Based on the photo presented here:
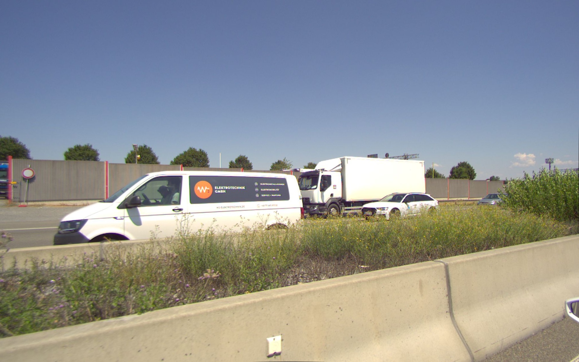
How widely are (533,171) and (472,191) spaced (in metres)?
50.7

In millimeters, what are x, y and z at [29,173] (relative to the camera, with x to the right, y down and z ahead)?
(-19639, -728, 22194)

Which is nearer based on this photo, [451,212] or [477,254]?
[477,254]

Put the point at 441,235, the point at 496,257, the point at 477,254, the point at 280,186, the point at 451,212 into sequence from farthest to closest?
the point at 280,186 → the point at 451,212 → the point at 441,235 → the point at 496,257 → the point at 477,254

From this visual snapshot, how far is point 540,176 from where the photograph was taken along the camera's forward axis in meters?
8.76

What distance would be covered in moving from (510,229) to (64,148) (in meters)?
80.1

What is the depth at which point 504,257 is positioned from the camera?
3304 mm

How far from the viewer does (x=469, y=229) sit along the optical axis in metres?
4.24

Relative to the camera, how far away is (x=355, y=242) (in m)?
3.81

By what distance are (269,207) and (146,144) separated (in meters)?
75.7

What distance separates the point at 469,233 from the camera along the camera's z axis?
4.12 metres

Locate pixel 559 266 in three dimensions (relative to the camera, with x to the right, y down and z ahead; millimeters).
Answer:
(3585, 1073, 3973)

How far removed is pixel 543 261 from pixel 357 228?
2332 millimetres

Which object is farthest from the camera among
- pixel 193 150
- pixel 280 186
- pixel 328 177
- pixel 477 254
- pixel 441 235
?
pixel 193 150

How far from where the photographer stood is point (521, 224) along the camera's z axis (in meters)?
4.50

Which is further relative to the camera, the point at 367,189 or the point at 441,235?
the point at 367,189

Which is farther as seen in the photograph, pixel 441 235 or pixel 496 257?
pixel 441 235

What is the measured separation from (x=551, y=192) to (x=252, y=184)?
8.34 metres

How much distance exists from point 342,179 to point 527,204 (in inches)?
391

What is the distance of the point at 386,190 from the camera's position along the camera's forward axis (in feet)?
63.2

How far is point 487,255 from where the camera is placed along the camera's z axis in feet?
10.2

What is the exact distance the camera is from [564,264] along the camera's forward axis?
4.02 metres

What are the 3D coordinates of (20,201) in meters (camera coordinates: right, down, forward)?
(-19.58, 1.29, 21.44)
